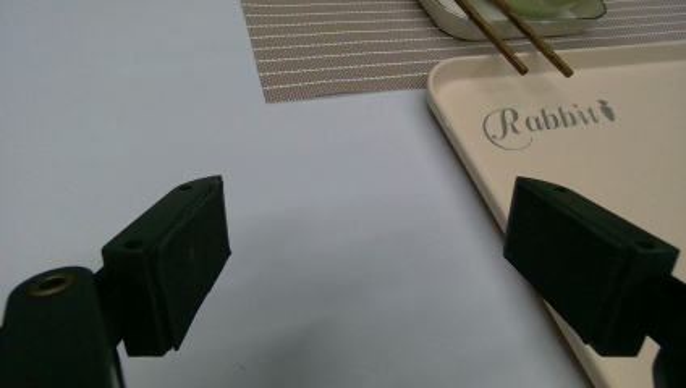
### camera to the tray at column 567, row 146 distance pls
The tray at column 567, row 146 sits about 20.2 centimetres away.

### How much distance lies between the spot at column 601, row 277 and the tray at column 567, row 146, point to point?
About 15.6 centimetres, straight-line.

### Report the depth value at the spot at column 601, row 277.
Maybe 7.3 centimetres.

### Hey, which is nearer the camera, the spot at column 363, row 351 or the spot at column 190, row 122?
the spot at column 363, row 351

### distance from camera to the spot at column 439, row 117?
It's roughly 19.1 centimetres from the lens.

